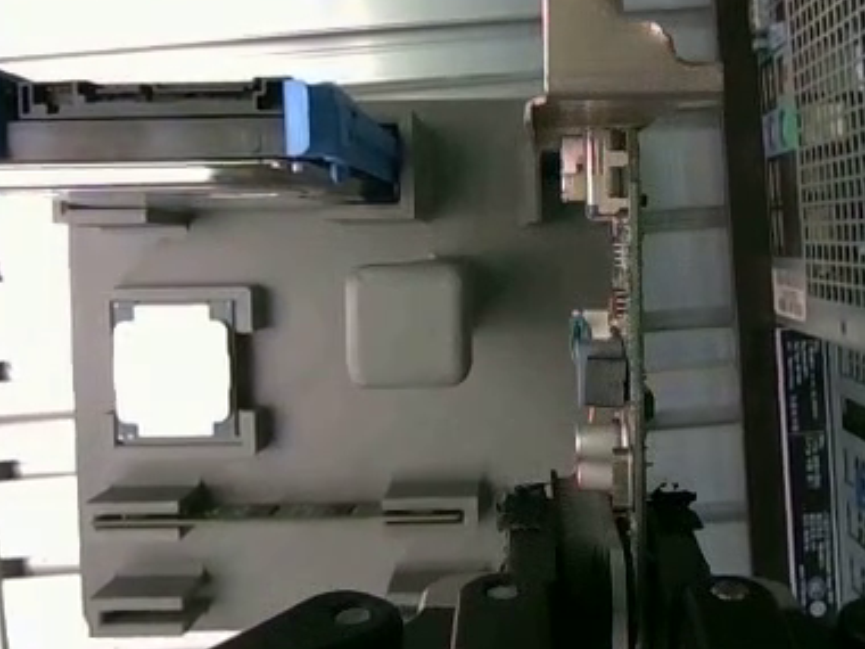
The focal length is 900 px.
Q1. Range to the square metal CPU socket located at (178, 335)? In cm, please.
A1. 33.3 centimetres or so.

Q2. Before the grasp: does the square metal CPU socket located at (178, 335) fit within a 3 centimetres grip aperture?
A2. no

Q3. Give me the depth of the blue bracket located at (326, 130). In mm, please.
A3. Around 198 millimetres.

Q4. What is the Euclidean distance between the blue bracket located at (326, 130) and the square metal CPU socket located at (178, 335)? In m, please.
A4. The distance is about 0.171 metres.

